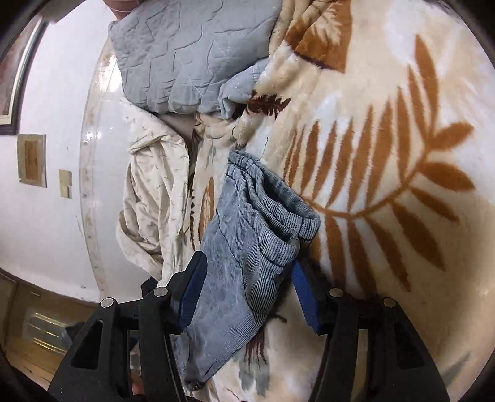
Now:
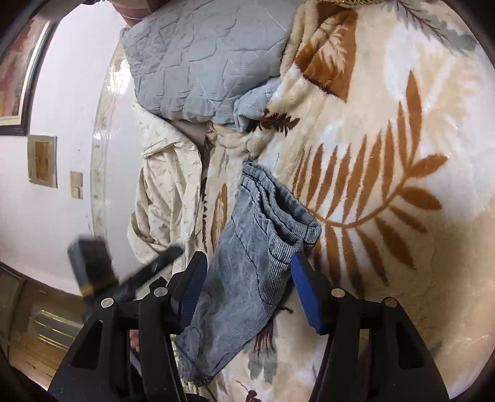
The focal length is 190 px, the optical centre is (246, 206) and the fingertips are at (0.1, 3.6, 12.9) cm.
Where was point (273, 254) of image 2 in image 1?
[265, 254]
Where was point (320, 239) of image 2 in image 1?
[319, 233]
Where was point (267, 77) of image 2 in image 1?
[255, 59]
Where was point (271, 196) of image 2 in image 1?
[258, 183]
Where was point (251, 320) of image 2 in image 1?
[239, 328]
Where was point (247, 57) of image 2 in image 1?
[233, 37]
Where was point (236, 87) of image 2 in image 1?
[222, 71]
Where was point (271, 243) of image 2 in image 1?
[262, 240]
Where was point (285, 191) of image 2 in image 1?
[275, 178]
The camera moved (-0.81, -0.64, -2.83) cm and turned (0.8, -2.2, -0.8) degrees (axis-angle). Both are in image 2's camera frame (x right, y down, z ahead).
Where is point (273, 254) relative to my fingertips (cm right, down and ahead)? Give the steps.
Match in image 1: (265, 254)
Lens distortion: small
Corrected for the turn = (265, 254) rotated by (-0.8, 2.2, 0.8) degrees = (272, 257)
Disparity in y = 257 - 254 = 3 px, too small to triangulate
Estimated depth ≈ 14.6 cm
Right of the camera ≈ 2.2 cm
Down from the camera ≈ 3.8 cm
From the fingertips = (right, down, depth) - fingertips = (2.2, 3.8, 14.6) - (0.1, 3.6, 12.9) = (2.1, 0.2, 1.7) cm
Between the fingers? no
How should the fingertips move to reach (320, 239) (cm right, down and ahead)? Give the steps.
Match in image 1: (319, 233)
Lens distortion: small
Corrected for the turn = (319, 233) rotated by (-0.8, 2.2, 0.8) degrees = (327, 237)
Disparity in x = 327 - 320 = 7 px, too small to triangulate
Estimated depth ≈ 13.7 cm
Right of the camera ≈ 5.8 cm
Down from the camera ≈ 2.6 cm
From the fingertips = (right, down, depth) - fingertips = (5.8, 2.6, 13.7) - (0.1, 3.6, 12.9) = (5.7, -1.0, 0.8) cm
Between the fingers? no
